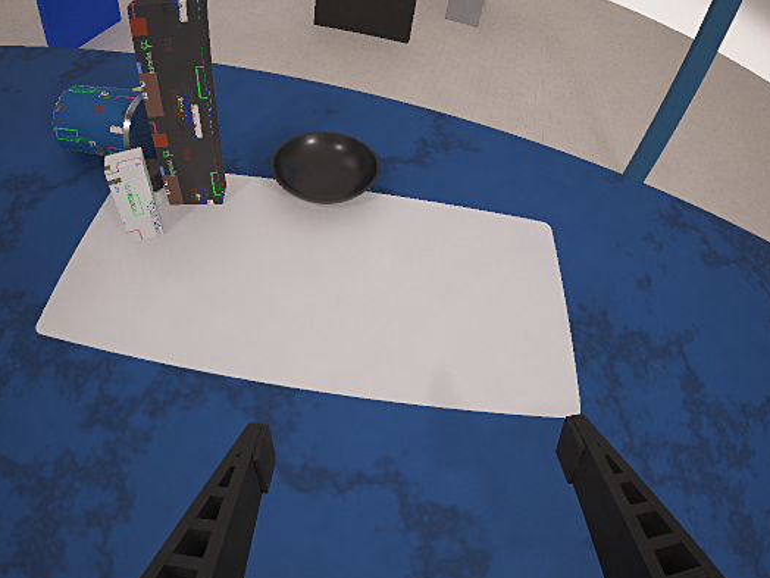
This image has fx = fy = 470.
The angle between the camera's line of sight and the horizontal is 53°.
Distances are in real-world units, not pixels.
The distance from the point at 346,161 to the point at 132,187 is 8.4 inches.
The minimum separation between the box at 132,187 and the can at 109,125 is 3.0 inches.
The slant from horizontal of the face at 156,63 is 90°.
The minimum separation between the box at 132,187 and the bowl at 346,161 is 4.3 inches.
